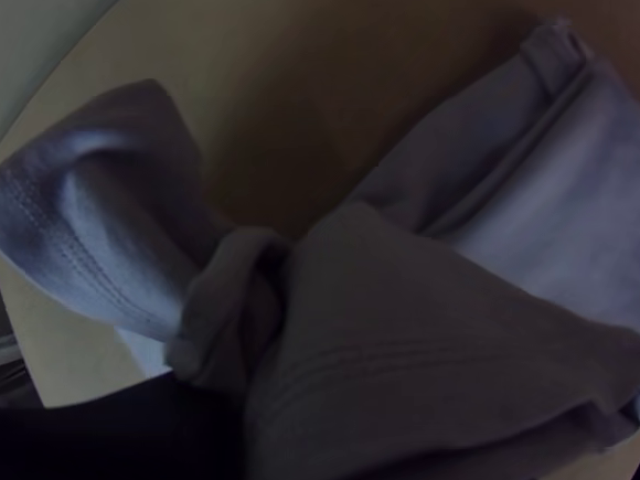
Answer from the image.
Camera-to-point at [424, 171] range (inches)? Answer: 7.3 in
Measure the straight-line distance from the point at [351, 54] to the point at [248, 3]. In inches, please. Answer: 3.6 in
Compute the depth of the point at [476, 201] in camera coordinates. In inches, please. Answer: 7.1 in
How far off is the point at [248, 3] from whoever took this picture (inches)? Answer: 9.4 in
How far does the camera sit from the point at [50, 356] (inches)? Answer: 13.3 in
Need depth of the point at [351, 54] from the camera. In inches, please. Answer: 8.8 in
Say the depth of the point at [198, 132]. In inches, please. Answer: 10.1 in
